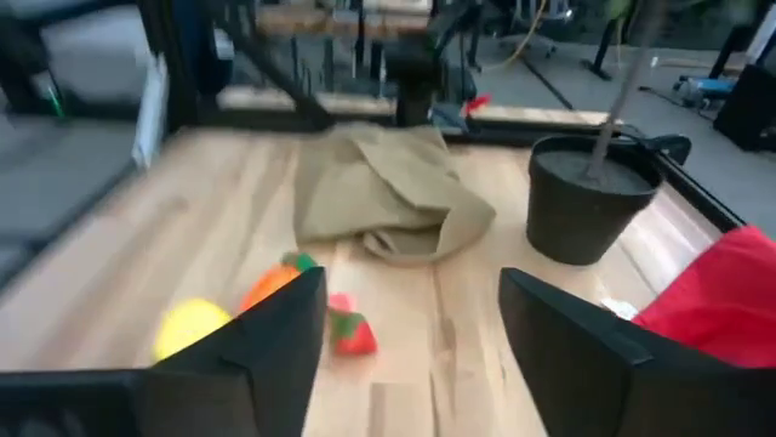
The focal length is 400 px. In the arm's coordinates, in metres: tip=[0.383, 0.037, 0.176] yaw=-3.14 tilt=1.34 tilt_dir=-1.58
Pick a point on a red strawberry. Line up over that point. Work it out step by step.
Red strawberry: at (354, 340)
Going straight down, the gripper lands: below the picture
Error right in the picture ≈ -0.027 m
Error up in the picture ≈ 0.109 m
Picture right, in the arm's axes = (cos(yaw), sin(yaw)) = (cos(-3.14), sin(-3.14)) = (-1.000, -0.002)
Picture up, in the arm's axes = (-sin(yaw), cos(yaw)) = (0.002, -1.000)
Move = error right · picture right + error up · picture up = -0.027 · (-1.000, -0.002) + 0.109 · (0.002, -1.000) = (0.027, -0.109) m
Target = tip + move = (0.383, 0.037) + (0.027, -0.109) = (0.410, -0.072) m
Length of the move = √(0.027² + (-0.109)²) = 0.112 m
Lined up already (within 0.02 m)? 0.112 ≥ 0.02, so no
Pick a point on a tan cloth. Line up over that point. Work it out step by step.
Tan cloth: at (381, 189)
Going straight down, the gripper lands: below the picture
Error right in the picture ≈ -0.011 m
Error up in the picture ≈ 0.297 m
Picture right, in the arm's axes = (cos(yaw), sin(yaw)) = (cos(-3.14), sin(-3.14)) = (-1.000, -0.002)
Picture up, in the arm's axes = (-sin(yaw), cos(yaw)) = (0.002, -1.000)
Move = error right · picture right + error up · picture up = -0.011 · (-1.000, -0.002) + 0.297 · (0.002, -1.000) = (0.012, -0.297) m
Target = tip + move = (0.383, 0.037) + (0.012, -0.297) = (0.395, -0.260) m
Length of the move = √(0.012² + (-0.297)²) = 0.297 m
Lined up already (within 0.02 m)? 0.297 ≥ 0.02, so no
